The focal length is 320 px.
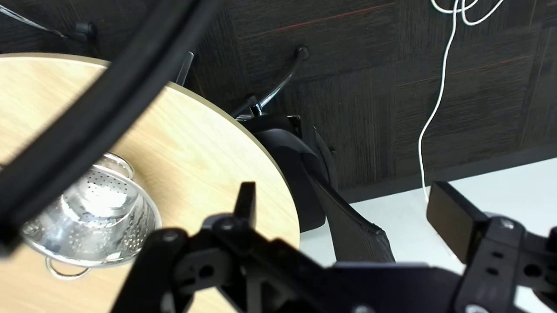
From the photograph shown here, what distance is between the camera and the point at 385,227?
4.663 ft

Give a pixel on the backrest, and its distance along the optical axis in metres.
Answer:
(354, 234), 0.547 metres

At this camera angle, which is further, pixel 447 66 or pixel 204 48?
pixel 447 66

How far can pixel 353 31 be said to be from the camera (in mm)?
1228

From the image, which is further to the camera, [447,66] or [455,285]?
[447,66]

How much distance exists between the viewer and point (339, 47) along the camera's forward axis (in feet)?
4.12

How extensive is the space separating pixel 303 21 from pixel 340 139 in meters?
0.55

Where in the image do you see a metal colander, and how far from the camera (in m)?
[95,217], 0.612 m

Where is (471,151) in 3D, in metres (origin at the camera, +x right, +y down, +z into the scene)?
(0.955, -0.030, 1.600)

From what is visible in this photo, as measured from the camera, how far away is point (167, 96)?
0.54 metres

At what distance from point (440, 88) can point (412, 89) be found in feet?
0.41

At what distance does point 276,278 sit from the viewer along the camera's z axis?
8.4 centimetres

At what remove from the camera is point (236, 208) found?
13.0cm

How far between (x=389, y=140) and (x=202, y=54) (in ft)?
3.03

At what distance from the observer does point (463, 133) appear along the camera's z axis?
1.54 metres

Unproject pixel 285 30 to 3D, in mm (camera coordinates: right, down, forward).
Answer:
(15, -476, 1200)

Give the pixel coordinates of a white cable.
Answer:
(443, 78)

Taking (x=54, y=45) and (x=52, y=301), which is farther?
(x=54, y=45)

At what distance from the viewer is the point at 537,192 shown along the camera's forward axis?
1437 millimetres

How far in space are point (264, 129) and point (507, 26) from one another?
119.4 cm
